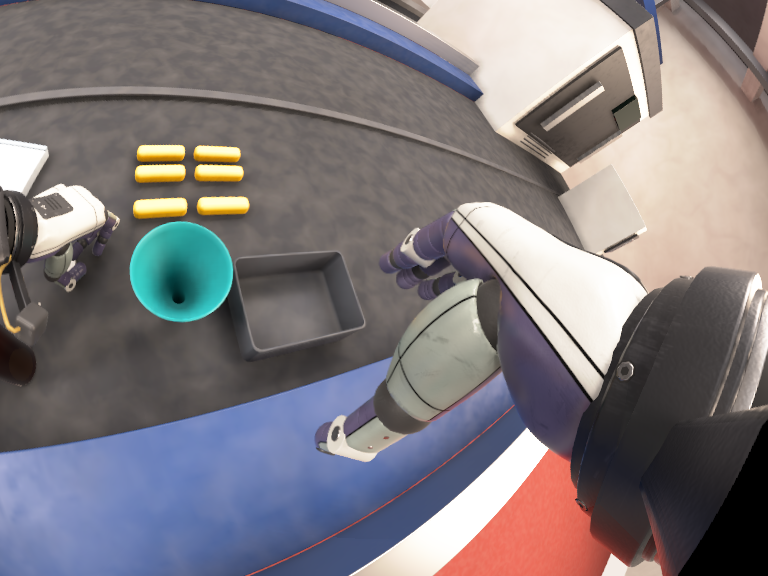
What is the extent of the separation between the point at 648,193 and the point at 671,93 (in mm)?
1518

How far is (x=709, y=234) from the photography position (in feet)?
8.091

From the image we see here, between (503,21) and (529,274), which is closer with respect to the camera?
(529,274)

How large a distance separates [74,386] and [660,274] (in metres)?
4.865

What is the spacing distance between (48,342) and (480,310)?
0.407 metres

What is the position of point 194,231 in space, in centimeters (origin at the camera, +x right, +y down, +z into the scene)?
(-17.5, -5.2, 25.6)

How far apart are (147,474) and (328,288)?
33.2 cm

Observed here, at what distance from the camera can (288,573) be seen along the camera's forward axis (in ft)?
0.621

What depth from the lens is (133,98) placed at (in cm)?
35.4

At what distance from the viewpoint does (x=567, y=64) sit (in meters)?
1.033

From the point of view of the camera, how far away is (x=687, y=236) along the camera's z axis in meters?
2.715

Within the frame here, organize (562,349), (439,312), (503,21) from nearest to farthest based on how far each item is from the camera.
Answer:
(562,349) < (439,312) < (503,21)

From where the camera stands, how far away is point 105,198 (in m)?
0.294

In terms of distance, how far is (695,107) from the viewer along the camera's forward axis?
2.219m

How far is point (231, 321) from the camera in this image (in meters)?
0.355

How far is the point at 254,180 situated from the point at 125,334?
0.297 meters

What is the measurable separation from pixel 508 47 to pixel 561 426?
1813mm

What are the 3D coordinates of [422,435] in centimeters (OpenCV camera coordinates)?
(4.8, 18.4, 36.9)

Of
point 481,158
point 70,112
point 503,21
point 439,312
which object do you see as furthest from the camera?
point 503,21

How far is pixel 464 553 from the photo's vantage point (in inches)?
50.82

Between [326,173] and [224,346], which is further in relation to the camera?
[326,173]

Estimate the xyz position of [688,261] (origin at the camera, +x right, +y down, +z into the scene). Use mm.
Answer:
(3871, -337, 2744)

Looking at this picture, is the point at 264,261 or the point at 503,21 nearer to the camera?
the point at 264,261
